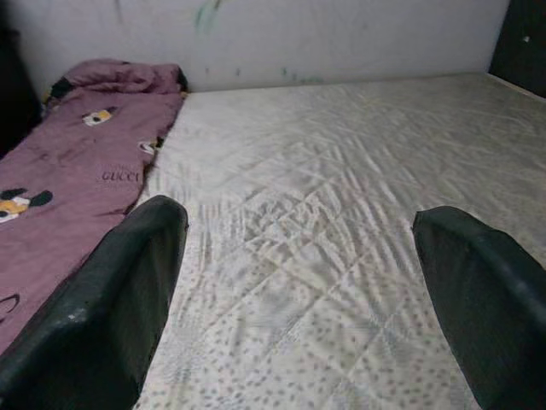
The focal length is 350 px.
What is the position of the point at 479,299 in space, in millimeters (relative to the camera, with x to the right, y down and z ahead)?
(44, 21, 74)

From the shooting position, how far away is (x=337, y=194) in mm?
775

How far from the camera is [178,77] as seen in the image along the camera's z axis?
4.225ft

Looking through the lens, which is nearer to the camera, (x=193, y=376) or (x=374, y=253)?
(x=193, y=376)

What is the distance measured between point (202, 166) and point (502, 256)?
2.864 ft

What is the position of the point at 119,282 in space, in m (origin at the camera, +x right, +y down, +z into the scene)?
(-0.027, 0.014, 0.062)

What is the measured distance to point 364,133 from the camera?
1.018 m

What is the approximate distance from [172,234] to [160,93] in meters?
1.288

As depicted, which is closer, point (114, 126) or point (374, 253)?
point (374, 253)

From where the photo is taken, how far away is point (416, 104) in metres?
1.183

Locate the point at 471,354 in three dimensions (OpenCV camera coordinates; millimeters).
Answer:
(45, 34, 78)

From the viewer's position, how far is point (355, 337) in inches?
19.39

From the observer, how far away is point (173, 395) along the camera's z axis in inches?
17.46

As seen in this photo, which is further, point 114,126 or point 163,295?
point 114,126

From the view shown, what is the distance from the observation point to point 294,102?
4.094 ft

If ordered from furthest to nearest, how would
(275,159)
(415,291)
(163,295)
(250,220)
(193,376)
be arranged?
(275,159) > (250,220) > (415,291) > (193,376) > (163,295)

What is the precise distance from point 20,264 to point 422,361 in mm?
680

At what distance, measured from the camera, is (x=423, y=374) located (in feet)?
1.465

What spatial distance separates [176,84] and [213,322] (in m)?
0.983

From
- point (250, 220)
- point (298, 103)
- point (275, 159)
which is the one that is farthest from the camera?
point (298, 103)

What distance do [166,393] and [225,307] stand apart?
143mm

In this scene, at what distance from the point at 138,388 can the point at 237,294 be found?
50.8 cm

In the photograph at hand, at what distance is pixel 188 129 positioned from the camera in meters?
1.095
